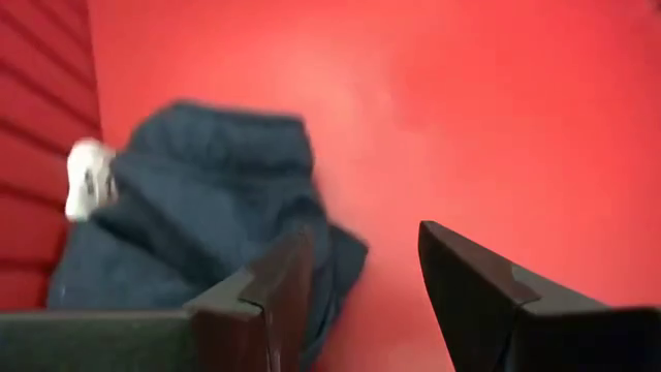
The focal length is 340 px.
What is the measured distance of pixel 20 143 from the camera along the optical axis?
0.158 meters

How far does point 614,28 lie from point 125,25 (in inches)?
14.06

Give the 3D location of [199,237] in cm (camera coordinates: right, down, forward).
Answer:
(-5.3, 2.0, 13.7)

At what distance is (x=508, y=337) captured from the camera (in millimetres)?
62

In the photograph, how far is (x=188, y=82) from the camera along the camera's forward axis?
23.9 cm

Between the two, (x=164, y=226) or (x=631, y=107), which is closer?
(x=164, y=226)

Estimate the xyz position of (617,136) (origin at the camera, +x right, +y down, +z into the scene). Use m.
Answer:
(0.180, -0.032, 0.208)

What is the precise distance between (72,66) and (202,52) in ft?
0.271

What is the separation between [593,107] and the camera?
0.703 ft

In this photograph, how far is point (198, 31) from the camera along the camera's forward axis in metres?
0.251

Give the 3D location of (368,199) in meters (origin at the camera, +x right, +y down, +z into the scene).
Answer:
(0.023, 0.008, 0.207)

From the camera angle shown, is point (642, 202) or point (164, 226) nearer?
point (164, 226)

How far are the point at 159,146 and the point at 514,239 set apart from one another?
195 millimetres

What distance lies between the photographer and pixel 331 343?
18.6 centimetres

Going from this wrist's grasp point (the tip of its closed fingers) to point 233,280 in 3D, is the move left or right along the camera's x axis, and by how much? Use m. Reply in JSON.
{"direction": "left", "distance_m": 0.030}

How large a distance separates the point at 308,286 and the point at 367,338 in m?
0.108

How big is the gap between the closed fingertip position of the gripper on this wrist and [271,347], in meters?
0.053

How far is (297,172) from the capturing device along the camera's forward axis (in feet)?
0.527

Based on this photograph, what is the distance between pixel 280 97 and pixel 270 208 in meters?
0.107

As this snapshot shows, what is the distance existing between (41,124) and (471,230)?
0.243m

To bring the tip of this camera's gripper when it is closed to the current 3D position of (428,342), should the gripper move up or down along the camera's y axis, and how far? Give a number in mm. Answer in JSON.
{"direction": "down", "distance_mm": 67}

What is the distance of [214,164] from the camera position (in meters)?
0.152

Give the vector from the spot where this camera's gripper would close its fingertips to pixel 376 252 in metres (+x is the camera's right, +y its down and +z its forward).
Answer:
(0.017, 0.020, 0.090)

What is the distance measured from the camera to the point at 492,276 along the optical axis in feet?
0.223
